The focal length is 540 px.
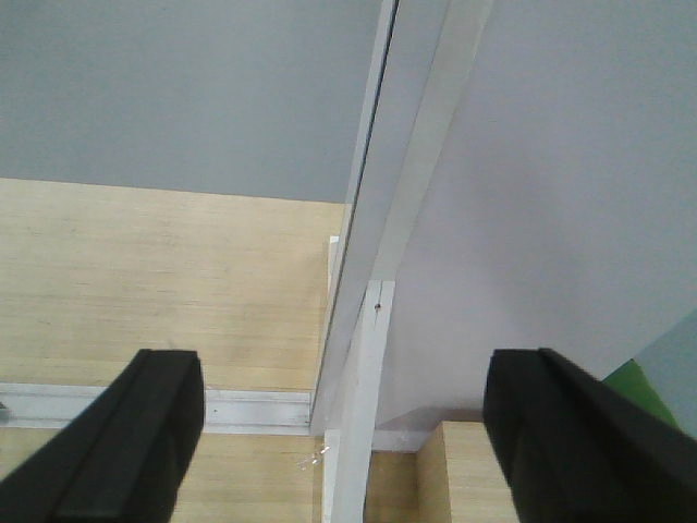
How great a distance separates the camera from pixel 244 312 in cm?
119.5

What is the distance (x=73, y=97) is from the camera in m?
1.348

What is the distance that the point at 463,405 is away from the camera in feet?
3.037

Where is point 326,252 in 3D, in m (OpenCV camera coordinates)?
(-0.054, 0.018, 1.321)

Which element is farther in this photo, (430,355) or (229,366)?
(229,366)

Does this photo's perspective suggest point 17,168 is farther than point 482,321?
Yes

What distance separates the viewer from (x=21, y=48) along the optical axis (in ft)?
5.216

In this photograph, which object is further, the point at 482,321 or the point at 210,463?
the point at 210,463

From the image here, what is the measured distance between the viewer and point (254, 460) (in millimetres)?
1019

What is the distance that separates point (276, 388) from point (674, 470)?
3.546 ft

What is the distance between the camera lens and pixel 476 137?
0.442 metres

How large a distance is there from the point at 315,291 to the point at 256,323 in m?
0.156

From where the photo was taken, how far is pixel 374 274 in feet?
1.955

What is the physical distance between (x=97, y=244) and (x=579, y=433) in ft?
4.303

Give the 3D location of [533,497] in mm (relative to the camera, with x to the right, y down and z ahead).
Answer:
(32, 43, 93)

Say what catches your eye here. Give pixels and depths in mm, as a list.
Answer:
- fixed white frame post (376,283): 610 mm

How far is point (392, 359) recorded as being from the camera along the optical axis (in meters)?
0.783

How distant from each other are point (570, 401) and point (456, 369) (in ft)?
2.426
